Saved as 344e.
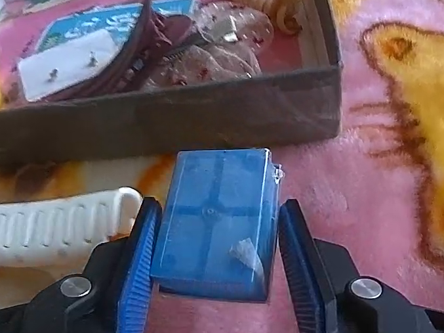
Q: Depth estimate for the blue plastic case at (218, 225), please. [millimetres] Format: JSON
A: {"estimate_mm": 104}
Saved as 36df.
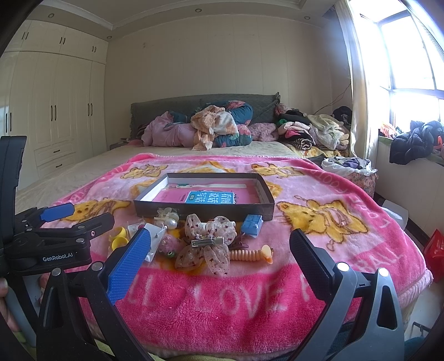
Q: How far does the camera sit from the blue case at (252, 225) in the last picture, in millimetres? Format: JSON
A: {"estimate_mm": 292}
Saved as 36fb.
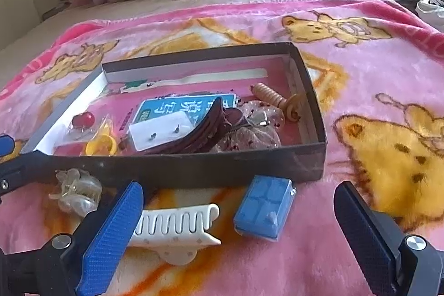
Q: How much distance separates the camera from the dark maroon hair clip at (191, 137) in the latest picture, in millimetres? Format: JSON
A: {"estimate_mm": 255}
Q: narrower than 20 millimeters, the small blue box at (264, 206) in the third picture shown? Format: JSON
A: {"estimate": false}
